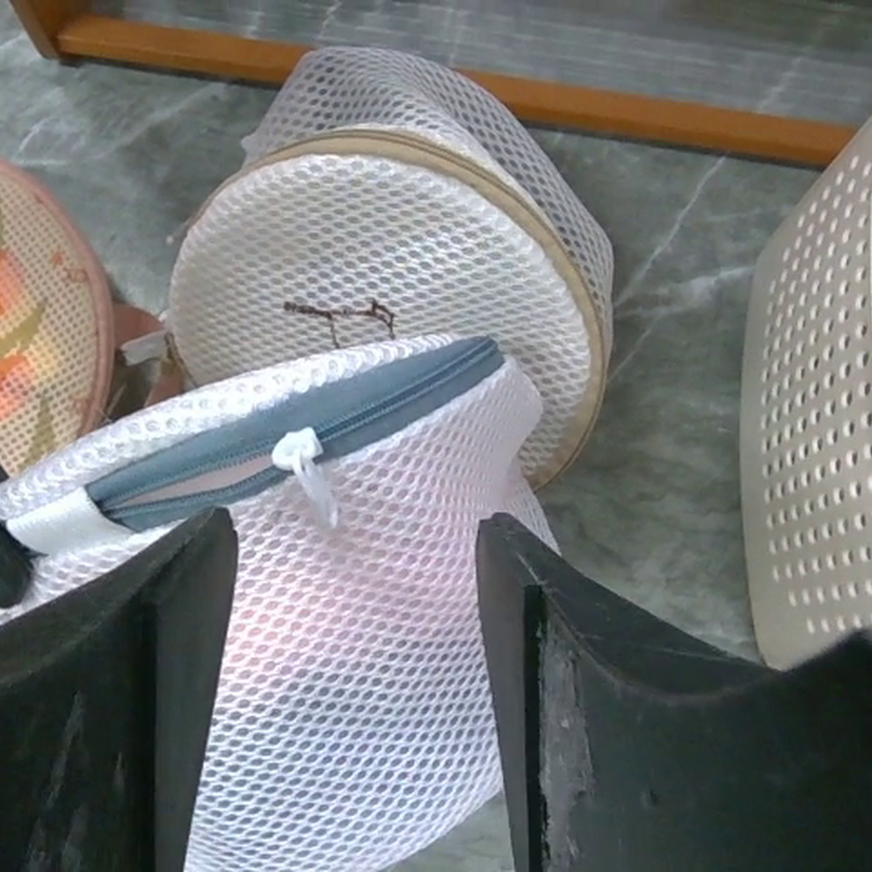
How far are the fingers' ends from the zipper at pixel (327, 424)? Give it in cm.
Something like 3.0 cm.
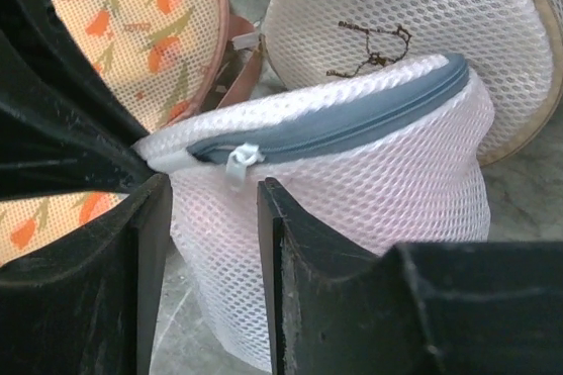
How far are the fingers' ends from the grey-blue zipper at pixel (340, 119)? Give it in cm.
Something like 4.8 cm.
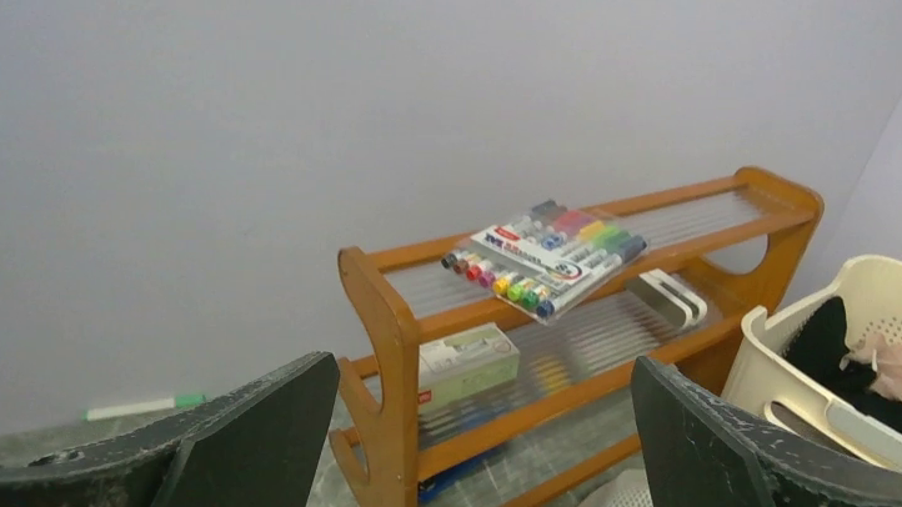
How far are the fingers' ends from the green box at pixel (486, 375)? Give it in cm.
Something like 33.6 cm.
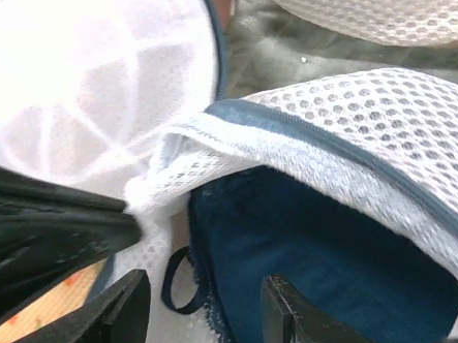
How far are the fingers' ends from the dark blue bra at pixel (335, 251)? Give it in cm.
Something like 6.8 cm.
